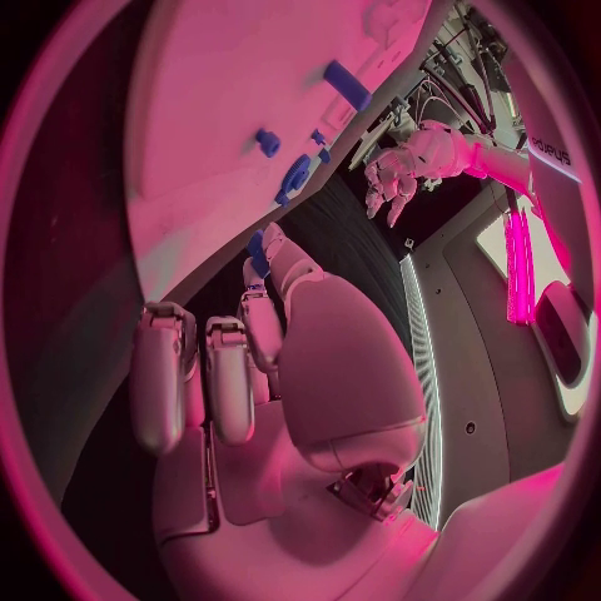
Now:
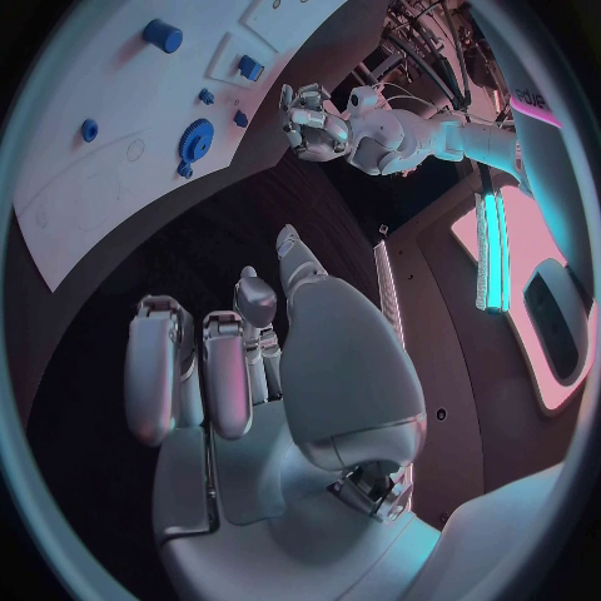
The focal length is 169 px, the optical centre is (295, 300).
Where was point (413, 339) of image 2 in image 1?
[442, 354]
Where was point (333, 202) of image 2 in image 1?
[361, 218]
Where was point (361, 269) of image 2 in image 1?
[391, 287]
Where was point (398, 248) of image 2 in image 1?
[425, 262]
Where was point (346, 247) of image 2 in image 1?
[375, 263]
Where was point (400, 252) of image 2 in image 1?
[426, 266]
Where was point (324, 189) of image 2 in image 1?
[352, 206]
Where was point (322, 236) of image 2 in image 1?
[354, 253]
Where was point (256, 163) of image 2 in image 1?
[310, 190]
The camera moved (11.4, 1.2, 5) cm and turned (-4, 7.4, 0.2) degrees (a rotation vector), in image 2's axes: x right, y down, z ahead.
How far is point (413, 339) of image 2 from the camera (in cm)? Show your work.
Match in image 1: (442, 354)
Lens distortion: too large to triangulate
Depth by eye ≈ 146.3 cm
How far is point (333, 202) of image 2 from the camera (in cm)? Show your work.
Match in image 1: (361, 218)
Lens distortion: too large to triangulate
Depth by eye ≈ 211.2 cm
